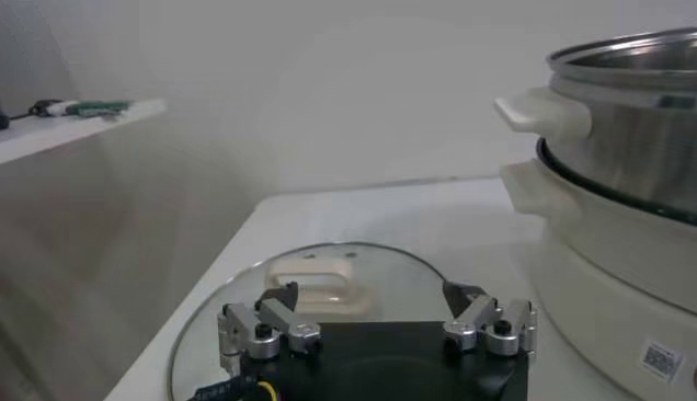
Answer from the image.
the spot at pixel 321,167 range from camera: 67.6 centimeters
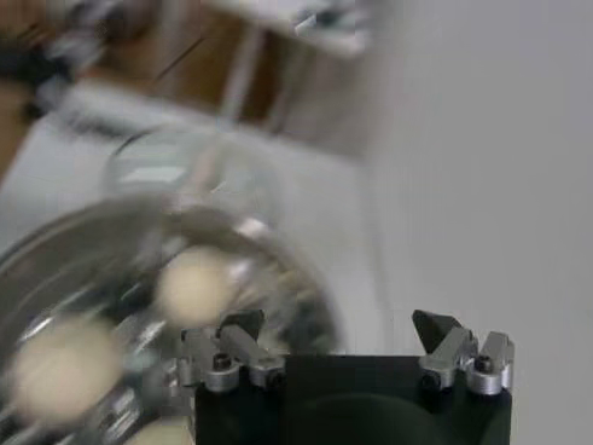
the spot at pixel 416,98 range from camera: 84.3 centimeters
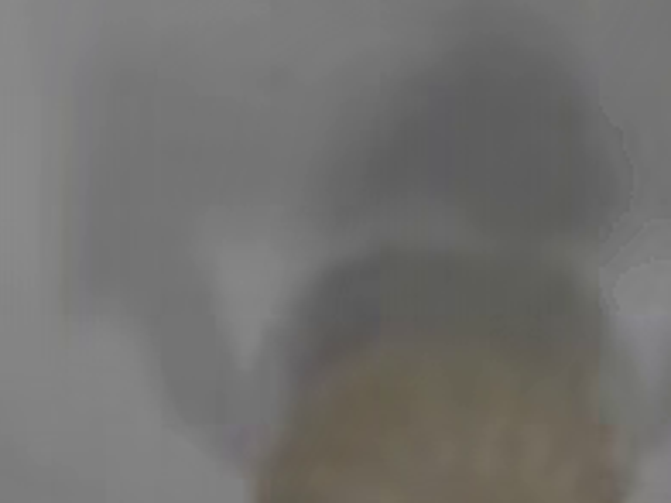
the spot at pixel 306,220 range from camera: 24.9 centimeters
